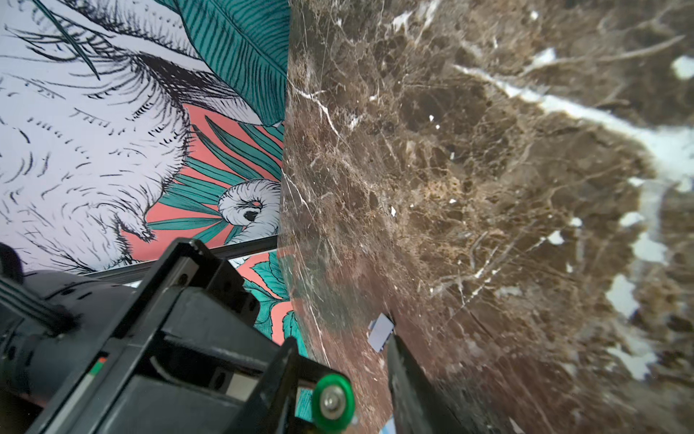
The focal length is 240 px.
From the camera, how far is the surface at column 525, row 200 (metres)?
0.123 metres
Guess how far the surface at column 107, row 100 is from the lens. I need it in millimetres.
396 millimetres
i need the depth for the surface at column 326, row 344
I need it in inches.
17.3 inches
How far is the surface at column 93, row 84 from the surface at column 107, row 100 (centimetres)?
2.4 centimetres
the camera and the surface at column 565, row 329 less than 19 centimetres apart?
yes
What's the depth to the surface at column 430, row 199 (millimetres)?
177 millimetres
